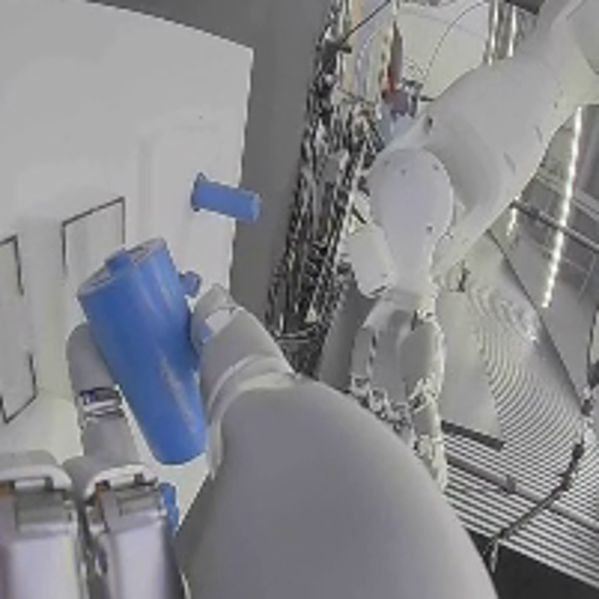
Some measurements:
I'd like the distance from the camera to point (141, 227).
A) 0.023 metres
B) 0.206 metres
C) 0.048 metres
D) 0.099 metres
B)

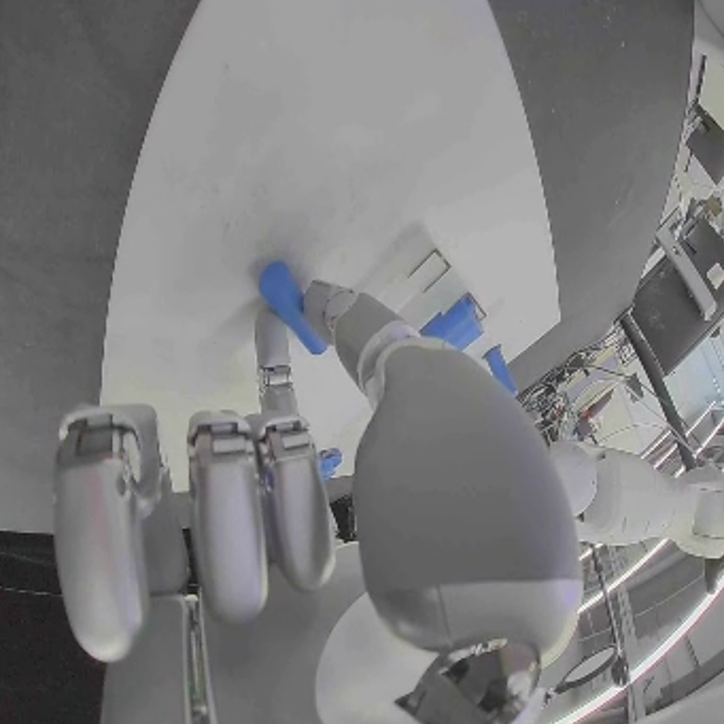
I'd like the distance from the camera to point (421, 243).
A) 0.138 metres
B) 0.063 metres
A)

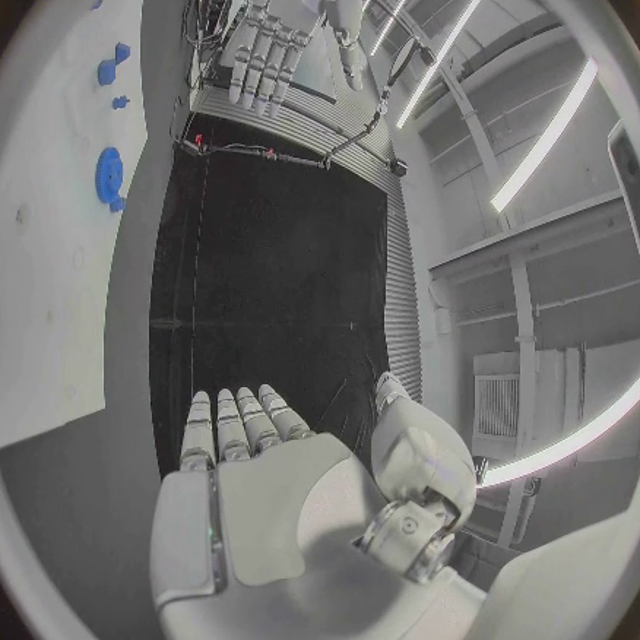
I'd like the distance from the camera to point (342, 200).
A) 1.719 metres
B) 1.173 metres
B)

